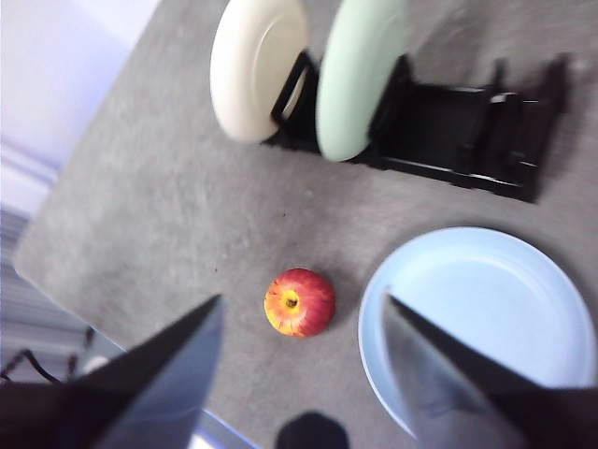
- Estimate how far from the lens the plate seen at (482, 284) is. Tell me briefly.
- Roughly 41.4cm from the viewpoint.
- Tell me the sideways offset of the plate seen at (482, 284) relative to the end effector. Tell me briefly.
- For the plate seen at (482, 284): 17.3cm right.
- How far should I advance the hand so its fingertips are level with the apple seen at (300, 296)? Tell me briefly.
- Around 26.0cm forward.
- How far do I need to slide sideways to line up with the apple seen at (300, 296)? Tell me briefly.
- Around 0.5cm left.
